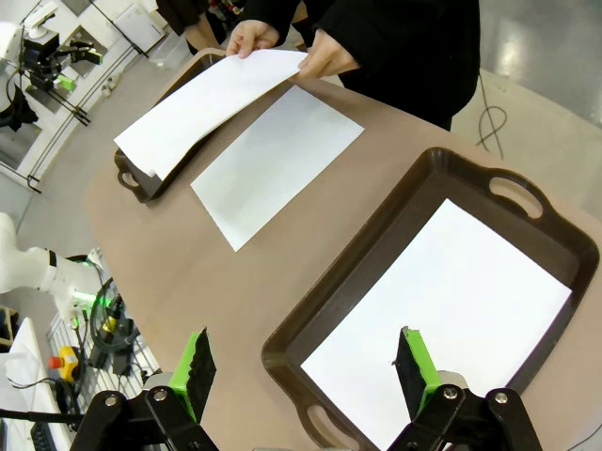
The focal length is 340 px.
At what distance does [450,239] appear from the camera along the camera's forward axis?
412mm

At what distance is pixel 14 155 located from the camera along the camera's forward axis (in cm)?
320.7

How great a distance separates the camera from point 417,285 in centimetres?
40.7

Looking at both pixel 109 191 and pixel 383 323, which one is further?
pixel 109 191

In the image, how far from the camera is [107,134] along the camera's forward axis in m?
2.97

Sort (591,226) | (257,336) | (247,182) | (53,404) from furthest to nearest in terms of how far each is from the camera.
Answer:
(53,404)
(247,182)
(257,336)
(591,226)

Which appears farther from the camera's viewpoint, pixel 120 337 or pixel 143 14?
pixel 143 14

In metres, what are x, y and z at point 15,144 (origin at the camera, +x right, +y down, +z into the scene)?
(-3.734, -1.200, 3.146)

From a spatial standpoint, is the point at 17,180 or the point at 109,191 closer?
the point at 109,191

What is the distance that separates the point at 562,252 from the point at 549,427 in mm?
218

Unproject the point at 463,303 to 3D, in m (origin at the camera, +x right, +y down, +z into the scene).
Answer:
(0.194, 0.082, 0.374)

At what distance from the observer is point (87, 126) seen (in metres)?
3.38

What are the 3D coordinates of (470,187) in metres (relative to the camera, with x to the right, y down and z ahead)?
(0.230, -0.067, 0.424)

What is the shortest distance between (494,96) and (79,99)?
14.604 feet

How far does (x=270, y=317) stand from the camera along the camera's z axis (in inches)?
18.78

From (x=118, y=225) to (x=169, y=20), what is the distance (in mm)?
1773

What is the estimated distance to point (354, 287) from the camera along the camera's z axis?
1.444 feet

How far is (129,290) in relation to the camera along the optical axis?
2.048 feet

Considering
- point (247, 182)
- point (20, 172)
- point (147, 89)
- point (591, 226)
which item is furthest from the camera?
point (20, 172)

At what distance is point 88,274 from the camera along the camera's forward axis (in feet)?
2.73

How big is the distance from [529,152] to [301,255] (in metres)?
1.31

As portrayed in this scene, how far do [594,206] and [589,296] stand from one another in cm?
114.5

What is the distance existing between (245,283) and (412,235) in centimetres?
25.8
